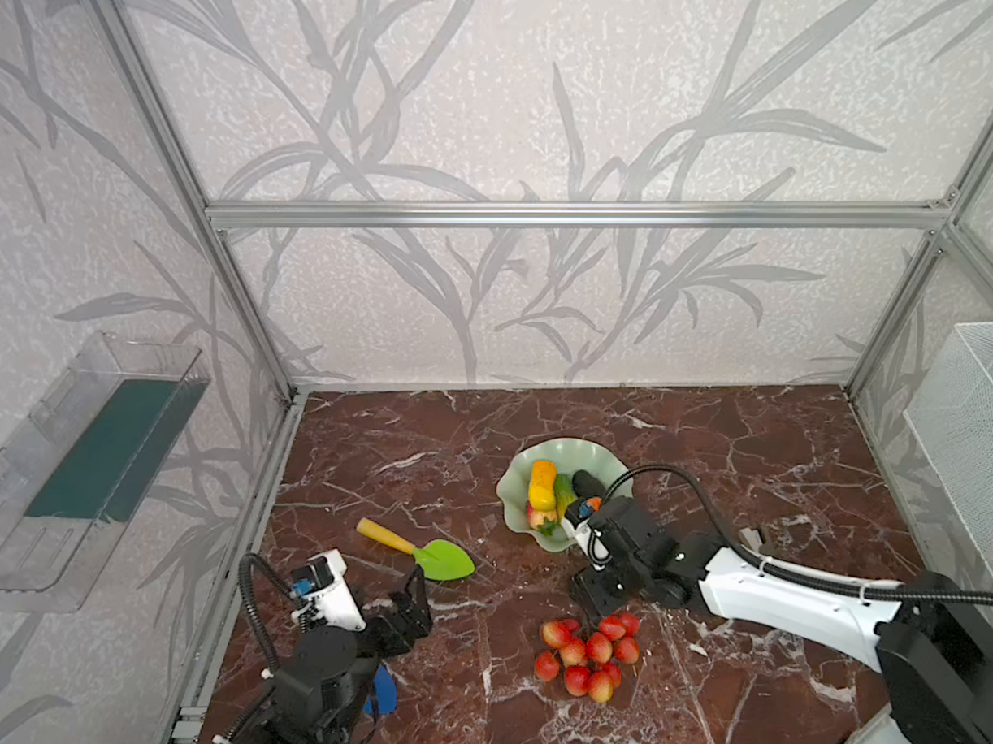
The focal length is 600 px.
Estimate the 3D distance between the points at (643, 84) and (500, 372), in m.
0.593
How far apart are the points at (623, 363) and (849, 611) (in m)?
0.810
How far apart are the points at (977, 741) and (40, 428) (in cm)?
94.8
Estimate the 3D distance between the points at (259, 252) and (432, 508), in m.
0.531
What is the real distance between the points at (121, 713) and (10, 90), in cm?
75.8
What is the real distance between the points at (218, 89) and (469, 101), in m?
0.348
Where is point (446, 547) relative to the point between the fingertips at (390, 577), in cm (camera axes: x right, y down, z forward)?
3.0, 0.5, 24.5
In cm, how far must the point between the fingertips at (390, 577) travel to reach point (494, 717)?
25.9
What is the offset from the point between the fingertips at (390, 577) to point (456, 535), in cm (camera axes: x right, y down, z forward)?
4.4, -1.1, 26.5
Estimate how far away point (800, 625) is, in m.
0.543
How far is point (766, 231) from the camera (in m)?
1.017
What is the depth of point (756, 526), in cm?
102.0
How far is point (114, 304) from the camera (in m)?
0.798
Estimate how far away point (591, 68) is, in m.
0.825
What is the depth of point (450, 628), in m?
0.913
